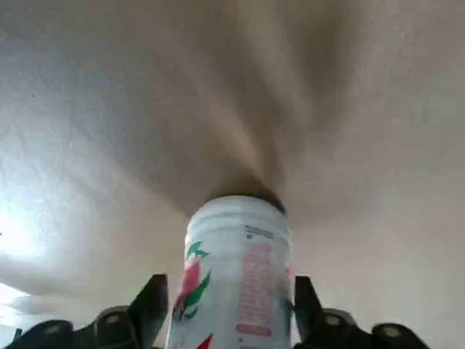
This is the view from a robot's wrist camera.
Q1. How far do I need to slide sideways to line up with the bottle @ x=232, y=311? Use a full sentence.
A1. The arm's lateral step to align the jaws with the bottle is 0.2 cm to the right.

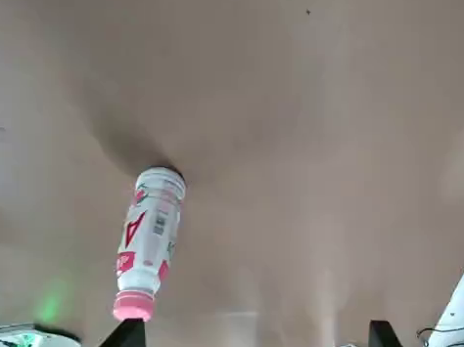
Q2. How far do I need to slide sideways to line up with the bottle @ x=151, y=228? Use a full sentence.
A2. The arm's lateral step to align the jaws with the bottle @ x=151, y=228 is 15.0 cm to the left.

